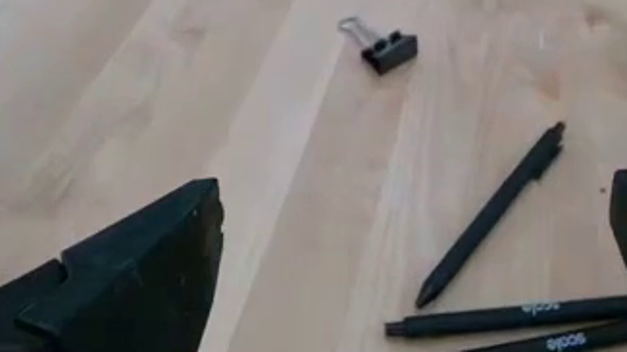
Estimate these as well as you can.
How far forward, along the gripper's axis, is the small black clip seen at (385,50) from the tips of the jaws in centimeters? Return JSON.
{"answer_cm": 28.1}
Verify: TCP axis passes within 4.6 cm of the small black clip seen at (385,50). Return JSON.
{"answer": false}
